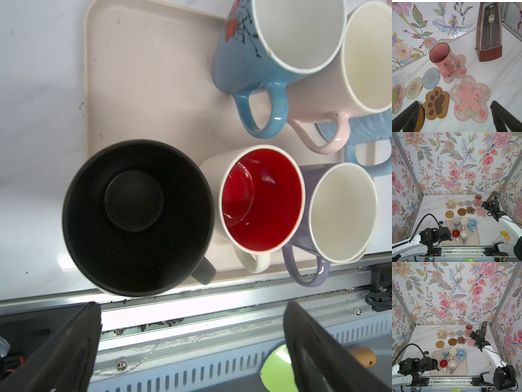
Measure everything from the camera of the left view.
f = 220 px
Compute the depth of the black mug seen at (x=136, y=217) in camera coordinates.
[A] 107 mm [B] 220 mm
B
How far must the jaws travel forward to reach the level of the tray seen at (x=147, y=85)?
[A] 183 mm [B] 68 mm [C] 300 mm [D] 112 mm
A
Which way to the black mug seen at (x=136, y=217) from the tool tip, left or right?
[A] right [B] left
B
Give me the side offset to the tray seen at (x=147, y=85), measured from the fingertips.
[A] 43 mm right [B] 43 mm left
B
